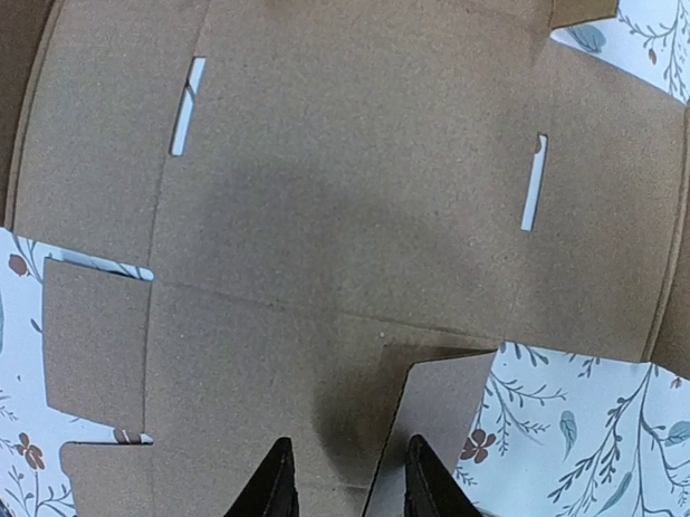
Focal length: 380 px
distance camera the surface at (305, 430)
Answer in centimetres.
11cm.
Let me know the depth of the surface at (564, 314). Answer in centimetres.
11cm.
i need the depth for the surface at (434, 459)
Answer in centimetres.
8cm.
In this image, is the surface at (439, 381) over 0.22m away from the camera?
No.
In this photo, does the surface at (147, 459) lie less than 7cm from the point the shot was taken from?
No.
